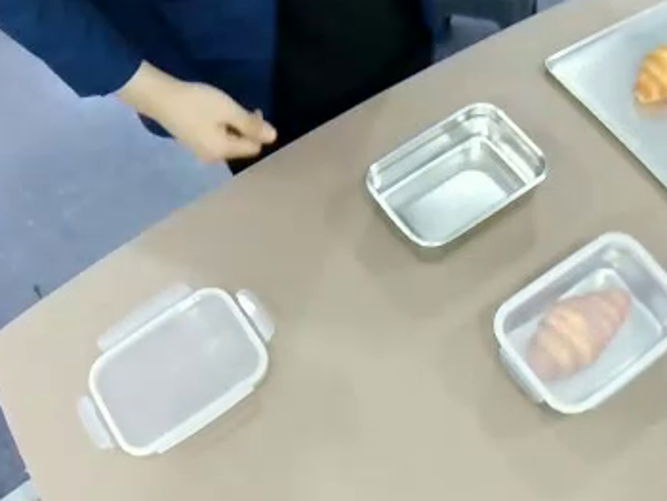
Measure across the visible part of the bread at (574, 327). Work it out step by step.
Actual size ≈ 7.0 cm
Opposite edges: (551, 308), (603, 350)
Size in the image = √((603 - 551)² + (350 - 308)²) = 67 px
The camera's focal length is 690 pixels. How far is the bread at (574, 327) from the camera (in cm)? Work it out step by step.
Depth = focal length × actual size / size in the image = 690 × 7.0 / 67 = 72.1 cm
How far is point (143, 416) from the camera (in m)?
0.71
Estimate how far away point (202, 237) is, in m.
0.78
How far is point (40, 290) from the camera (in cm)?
175.4
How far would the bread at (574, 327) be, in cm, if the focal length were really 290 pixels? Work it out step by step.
Depth = focal length × actual size / size in the image = 290 × 7.0 / 67 = 30.3 cm
